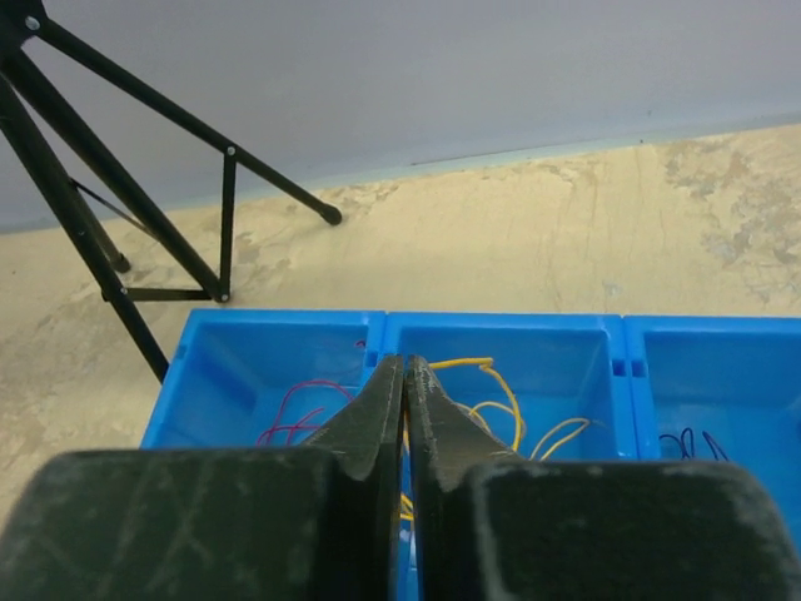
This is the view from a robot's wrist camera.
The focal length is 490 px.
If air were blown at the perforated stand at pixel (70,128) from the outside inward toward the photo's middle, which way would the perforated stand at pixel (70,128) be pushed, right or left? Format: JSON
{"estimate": "right"}

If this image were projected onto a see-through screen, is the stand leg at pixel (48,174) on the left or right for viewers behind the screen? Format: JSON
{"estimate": "right"}

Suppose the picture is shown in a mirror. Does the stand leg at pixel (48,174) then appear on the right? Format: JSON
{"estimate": "yes"}

